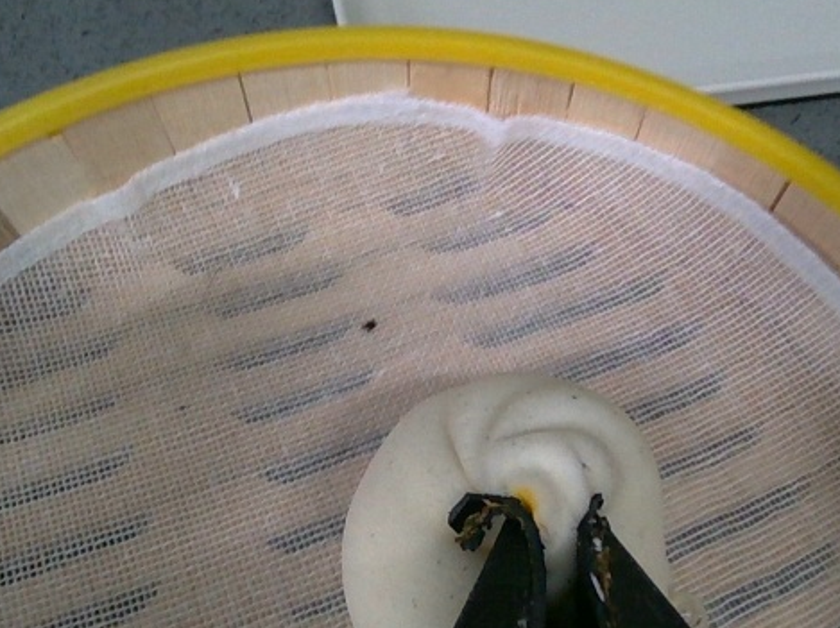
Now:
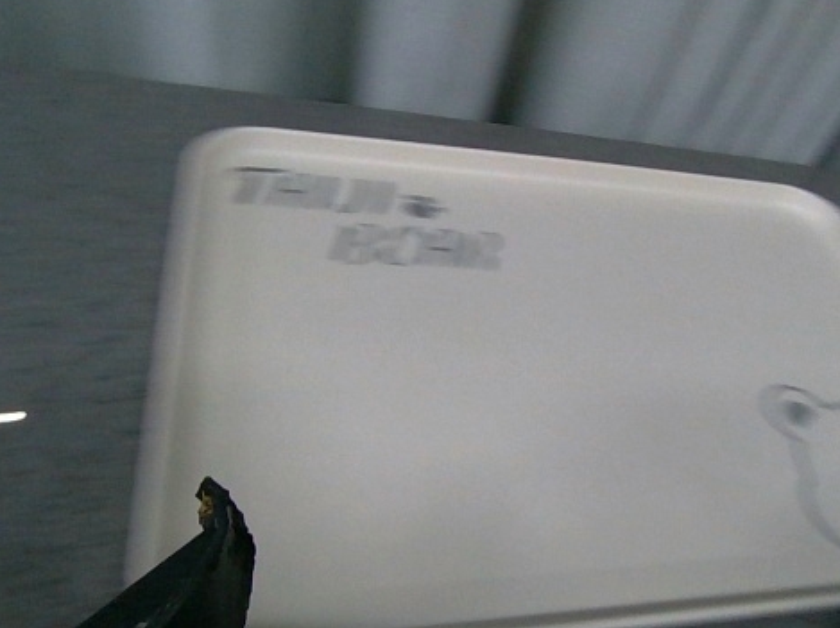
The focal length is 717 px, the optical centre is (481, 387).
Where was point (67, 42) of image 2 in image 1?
out of view
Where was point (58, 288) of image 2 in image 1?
out of view
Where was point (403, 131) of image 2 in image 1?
out of view
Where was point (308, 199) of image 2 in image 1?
out of view
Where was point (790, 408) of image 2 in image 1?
out of view
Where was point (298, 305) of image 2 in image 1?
out of view
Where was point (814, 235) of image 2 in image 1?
out of view
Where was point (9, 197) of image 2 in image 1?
out of view
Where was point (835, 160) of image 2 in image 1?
out of view
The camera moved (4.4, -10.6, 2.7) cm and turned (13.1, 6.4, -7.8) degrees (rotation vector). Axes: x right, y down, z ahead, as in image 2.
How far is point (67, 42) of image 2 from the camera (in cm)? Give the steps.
Match in image 1: out of view, so can't triangulate
Depth ≈ 40.4 cm
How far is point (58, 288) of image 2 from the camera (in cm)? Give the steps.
Match in image 1: out of view, so can't triangulate
Depth ≈ 28.1 cm
